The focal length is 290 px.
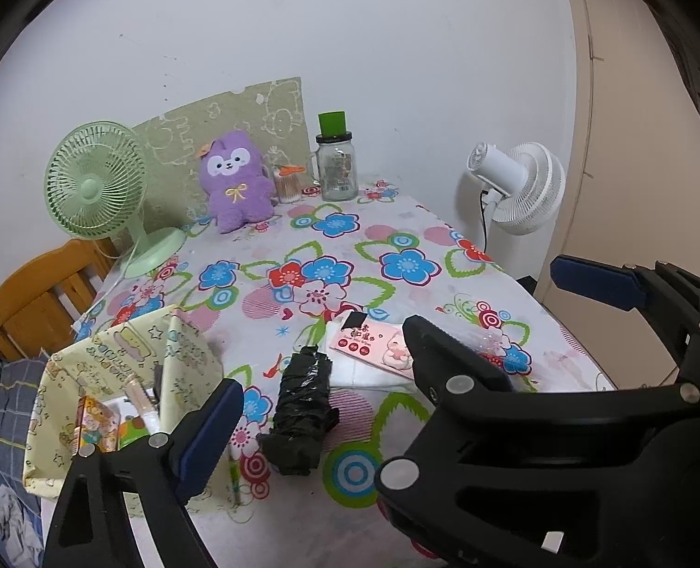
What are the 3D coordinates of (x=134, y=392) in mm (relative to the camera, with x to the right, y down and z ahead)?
(-184, 89, 177)

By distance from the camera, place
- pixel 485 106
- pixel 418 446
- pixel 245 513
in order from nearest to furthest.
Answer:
pixel 418 446
pixel 245 513
pixel 485 106

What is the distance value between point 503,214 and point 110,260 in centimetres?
105.6

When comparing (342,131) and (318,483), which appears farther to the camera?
(342,131)

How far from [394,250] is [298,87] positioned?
0.457 metres

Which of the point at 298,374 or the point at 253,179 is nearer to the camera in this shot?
the point at 298,374

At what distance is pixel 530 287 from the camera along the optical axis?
1308 mm

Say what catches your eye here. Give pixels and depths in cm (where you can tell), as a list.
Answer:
- swab pot (286,184): 58.2 cm
- pink label (372,355): 24.2 cm
- green fan (97,186)
- purple plush toy (238,179): 50.5 cm
- glass jar (337,166)
- yellow patterned fabric box (113,373): 21.0 cm

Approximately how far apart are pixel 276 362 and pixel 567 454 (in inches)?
10.81

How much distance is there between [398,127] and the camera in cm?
66.4

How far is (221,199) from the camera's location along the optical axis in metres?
0.504

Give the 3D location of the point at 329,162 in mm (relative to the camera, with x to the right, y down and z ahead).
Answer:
(-39, -245, 533)

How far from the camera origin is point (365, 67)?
21.32 inches

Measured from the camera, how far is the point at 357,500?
16.8 cm

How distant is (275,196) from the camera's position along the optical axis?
2.032 feet

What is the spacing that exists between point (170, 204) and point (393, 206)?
52.4 cm

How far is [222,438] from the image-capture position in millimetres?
83

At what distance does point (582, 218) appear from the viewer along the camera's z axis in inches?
34.78
